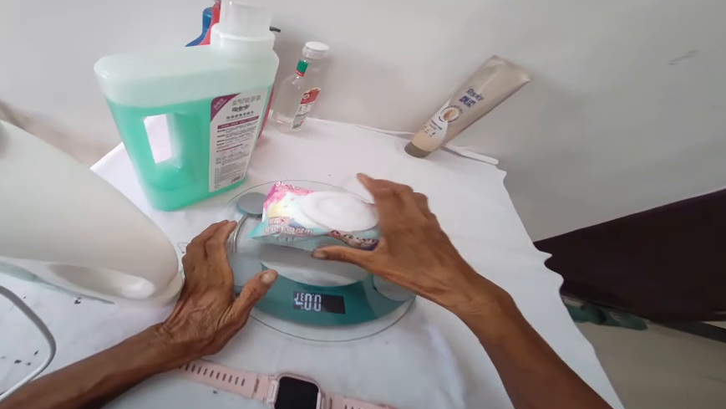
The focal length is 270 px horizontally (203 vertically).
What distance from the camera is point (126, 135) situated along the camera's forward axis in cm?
18.1

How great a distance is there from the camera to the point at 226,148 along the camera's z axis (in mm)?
274

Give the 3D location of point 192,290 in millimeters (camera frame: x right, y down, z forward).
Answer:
(-158, 114, 230)

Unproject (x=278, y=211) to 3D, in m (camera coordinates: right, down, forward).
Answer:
(-0.088, 0.011, 0.289)

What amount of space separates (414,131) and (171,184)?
0.535m

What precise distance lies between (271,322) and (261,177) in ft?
0.920

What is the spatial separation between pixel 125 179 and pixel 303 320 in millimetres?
346

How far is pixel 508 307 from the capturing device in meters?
0.276

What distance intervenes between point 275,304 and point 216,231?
0.128m

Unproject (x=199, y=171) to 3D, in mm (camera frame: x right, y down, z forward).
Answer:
(-191, -52, 283)

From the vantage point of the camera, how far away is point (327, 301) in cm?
33.0

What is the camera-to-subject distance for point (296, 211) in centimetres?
29.0

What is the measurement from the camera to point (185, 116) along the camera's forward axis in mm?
209

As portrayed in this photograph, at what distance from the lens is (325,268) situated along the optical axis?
0.379 metres

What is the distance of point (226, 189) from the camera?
35.9 cm

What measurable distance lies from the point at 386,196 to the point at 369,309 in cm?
17.9

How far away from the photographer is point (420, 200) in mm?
333

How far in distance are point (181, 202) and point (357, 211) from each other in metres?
0.234
